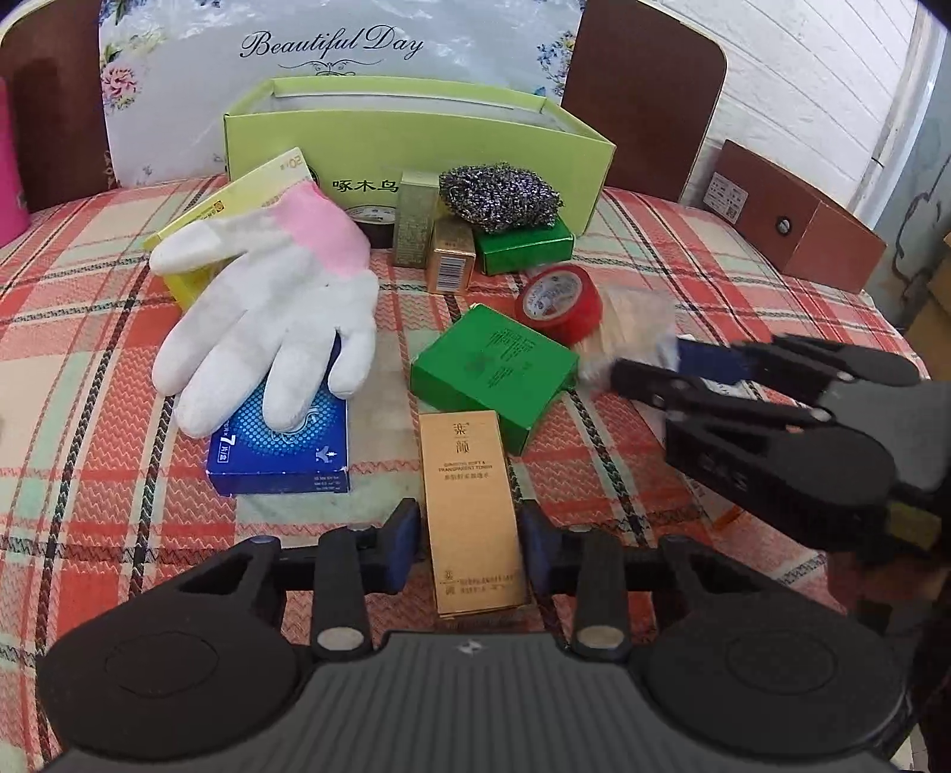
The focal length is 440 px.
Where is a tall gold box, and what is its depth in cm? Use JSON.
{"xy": [470, 506], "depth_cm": 13.9}
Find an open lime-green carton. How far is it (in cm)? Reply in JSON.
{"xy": [416, 142], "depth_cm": 25.2}
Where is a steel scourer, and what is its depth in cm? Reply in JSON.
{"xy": [500, 192], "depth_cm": 24.6}
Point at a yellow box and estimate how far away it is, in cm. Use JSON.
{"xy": [238, 195], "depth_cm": 19.5}
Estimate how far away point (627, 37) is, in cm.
32.6
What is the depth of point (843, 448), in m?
0.108
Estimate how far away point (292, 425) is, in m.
0.154
